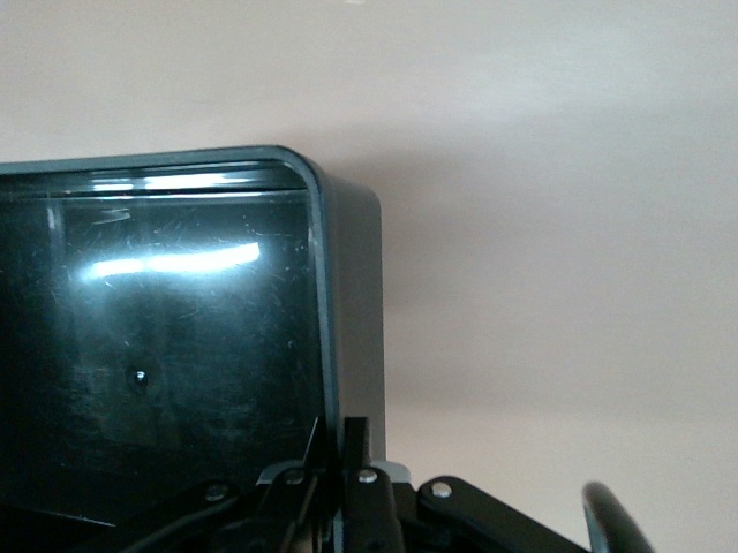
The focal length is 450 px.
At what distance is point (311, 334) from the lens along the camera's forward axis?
24.3cm

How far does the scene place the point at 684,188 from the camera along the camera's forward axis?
1.136 ft

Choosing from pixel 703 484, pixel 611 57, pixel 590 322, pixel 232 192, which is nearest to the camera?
pixel 232 192

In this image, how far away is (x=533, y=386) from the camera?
420mm

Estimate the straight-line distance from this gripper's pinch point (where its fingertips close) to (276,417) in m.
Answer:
0.107

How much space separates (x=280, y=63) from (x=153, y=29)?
4.66 inches

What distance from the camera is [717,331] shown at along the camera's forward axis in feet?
1.226

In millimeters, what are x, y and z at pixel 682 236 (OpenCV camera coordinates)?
(250, -34, 357)

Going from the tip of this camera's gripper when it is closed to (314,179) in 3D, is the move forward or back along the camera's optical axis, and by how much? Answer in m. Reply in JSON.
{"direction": "back", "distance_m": 0.038}

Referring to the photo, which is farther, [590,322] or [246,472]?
[590,322]

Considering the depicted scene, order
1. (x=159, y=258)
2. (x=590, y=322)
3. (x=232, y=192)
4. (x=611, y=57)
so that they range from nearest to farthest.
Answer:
(x=232, y=192)
(x=159, y=258)
(x=611, y=57)
(x=590, y=322)

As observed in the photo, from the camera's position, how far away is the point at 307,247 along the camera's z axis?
0.232 metres

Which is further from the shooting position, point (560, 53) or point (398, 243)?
point (398, 243)

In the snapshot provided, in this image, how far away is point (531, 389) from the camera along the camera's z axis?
421mm

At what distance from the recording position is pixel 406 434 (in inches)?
18.14

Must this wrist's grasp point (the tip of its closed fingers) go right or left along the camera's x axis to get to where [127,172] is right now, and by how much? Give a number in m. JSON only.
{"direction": "left", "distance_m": 0.087}

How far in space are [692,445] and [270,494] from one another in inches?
17.70

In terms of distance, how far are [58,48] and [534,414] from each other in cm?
55.9

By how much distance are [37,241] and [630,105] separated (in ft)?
1.371

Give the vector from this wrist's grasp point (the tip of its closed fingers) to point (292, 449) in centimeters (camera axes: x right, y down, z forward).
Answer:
(-3.5, 3.9, 9.3)

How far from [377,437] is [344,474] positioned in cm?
9.6

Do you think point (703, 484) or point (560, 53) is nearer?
point (560, 53)

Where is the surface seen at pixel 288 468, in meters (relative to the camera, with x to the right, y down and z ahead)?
(-0.023, 0.053, 0.125)

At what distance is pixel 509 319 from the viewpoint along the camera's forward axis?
40.4 cm

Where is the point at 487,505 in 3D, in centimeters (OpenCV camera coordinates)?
(2.7, 5.3, 10.3)

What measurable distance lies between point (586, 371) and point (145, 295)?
36.7 centimetres

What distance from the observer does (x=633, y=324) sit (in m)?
0.385
